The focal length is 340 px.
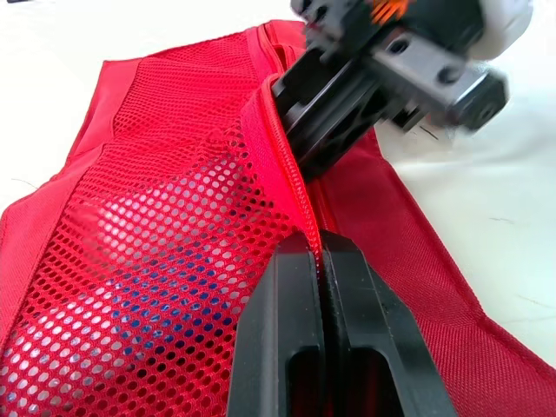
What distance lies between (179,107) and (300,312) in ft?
0.561

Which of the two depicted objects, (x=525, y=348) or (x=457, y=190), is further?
(x=457, y=190)

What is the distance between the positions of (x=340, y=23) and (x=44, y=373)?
136 millimetres

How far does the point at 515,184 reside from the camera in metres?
0.142

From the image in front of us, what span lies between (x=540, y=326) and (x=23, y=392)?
0.503 ft

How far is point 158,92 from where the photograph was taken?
21.3 centimetres

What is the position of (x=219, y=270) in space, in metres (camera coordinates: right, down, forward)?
(-0.019, 0.020, 0.110)

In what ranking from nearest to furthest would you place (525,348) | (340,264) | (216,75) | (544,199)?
(340,264) → (525,348) → (544,199) → (216,75)

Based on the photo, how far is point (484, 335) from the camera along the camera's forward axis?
104mm

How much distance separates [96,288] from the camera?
4.41 inches

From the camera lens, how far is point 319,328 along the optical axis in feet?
0.193

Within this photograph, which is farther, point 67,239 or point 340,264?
point 67,239

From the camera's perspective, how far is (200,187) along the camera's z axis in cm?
13.2

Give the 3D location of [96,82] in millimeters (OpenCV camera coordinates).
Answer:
(-136, -94, 252)

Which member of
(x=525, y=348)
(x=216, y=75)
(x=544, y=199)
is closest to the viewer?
(x=525, y=348)

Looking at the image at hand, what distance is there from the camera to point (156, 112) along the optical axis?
20.0 centimetres

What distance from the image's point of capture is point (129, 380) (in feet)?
0.305

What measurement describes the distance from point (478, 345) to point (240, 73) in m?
0.183

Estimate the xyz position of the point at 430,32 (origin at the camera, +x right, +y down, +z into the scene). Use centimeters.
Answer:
(4.7, -5.5, 10.6)

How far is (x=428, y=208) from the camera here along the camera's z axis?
0.138 m

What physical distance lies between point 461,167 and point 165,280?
5.21 inches

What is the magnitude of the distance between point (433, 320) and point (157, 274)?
0.091 metres

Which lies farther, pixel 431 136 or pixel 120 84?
pixel 120 84
